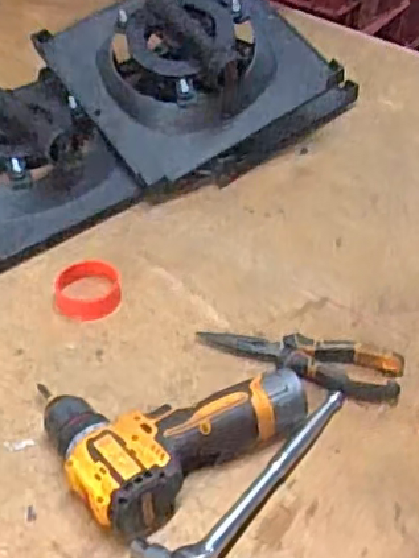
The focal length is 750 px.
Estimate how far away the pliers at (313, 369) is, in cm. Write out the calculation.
Opposite edges: (196, 334), (400, 386)
Physical size across the line of sight ≈ 20.9 cm
Apparent size = √((400 - 196)² + (386 - 334)²) = 211 px
Distance from the camera = focal length × physical size / apparent size = 750 × 20.9 / 211 = 74.3 cm
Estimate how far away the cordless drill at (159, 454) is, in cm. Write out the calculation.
Opposite edges: (46, 436), (307, 403)
Physical size across the line of sight ≈ 23.5 cm
Apparent size = √((307 - 46)² + (436 - 403)²) = 263 px
Distance from the camera = focal length × physical size / apparent size = 750 × 23.5 / 263 = 67.0 cm
